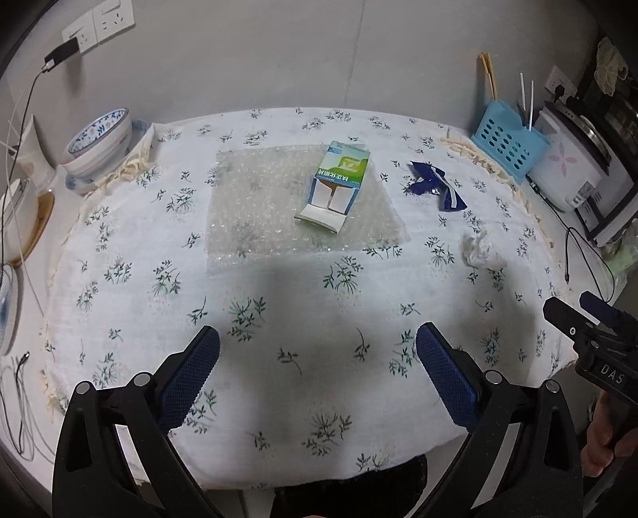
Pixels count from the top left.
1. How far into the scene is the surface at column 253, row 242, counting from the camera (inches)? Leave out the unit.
10.2
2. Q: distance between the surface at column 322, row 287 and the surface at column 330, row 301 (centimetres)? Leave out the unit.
1.6
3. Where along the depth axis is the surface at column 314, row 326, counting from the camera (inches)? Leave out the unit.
8.8
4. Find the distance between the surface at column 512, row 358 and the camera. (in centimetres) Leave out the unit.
21.5
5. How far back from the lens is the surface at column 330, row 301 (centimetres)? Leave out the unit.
23.6
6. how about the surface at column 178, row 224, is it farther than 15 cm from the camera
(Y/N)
Y
